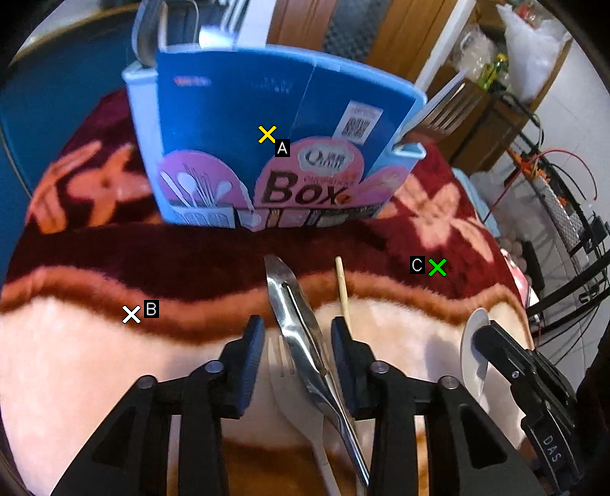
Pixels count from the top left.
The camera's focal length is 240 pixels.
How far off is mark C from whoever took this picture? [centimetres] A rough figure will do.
19 cm.
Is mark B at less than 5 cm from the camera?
No.
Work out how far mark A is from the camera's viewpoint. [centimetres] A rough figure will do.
10 cm.
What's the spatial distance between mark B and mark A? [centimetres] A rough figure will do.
12 cm.
